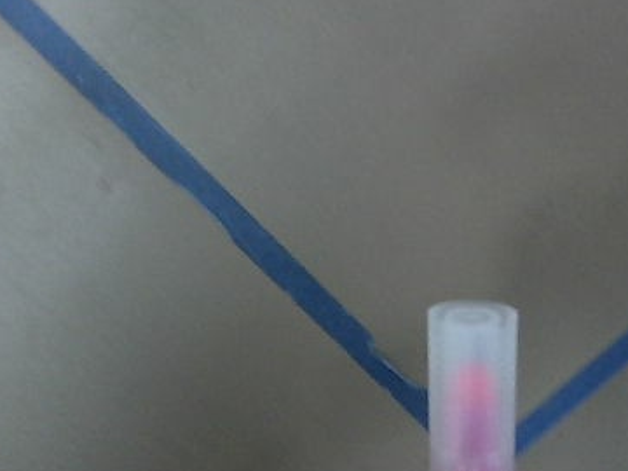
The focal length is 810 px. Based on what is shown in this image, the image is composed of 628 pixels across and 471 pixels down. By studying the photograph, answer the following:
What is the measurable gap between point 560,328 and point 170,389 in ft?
0.418

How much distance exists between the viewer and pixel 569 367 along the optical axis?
0.258m

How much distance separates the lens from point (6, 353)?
0.859 feet

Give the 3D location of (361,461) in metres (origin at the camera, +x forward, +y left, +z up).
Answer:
(0.268, -0.016, -0.076)

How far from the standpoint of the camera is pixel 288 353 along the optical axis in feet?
0.852

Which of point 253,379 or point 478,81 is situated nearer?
point 478,81

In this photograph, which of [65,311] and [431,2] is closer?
[431,2]

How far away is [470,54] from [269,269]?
0.293ft

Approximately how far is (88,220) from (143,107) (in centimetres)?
3.8

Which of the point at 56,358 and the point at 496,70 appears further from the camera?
the point at 56,358

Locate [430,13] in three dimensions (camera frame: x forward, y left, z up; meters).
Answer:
(0.236, -0.034, 0.065)

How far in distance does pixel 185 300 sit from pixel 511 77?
0.121 meters

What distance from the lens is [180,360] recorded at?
26.1cm

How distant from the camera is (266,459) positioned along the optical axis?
10.56 inches

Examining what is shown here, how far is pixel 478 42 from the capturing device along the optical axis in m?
0.237

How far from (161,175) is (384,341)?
0.086 meters

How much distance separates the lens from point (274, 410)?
0.264m

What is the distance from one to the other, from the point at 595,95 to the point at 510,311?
12.1 cm

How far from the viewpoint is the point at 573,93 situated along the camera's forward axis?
0.785ft

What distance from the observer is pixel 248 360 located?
0.855ft

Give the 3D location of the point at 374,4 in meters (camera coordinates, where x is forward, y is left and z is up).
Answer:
(0.236, -0.018, 0.067)
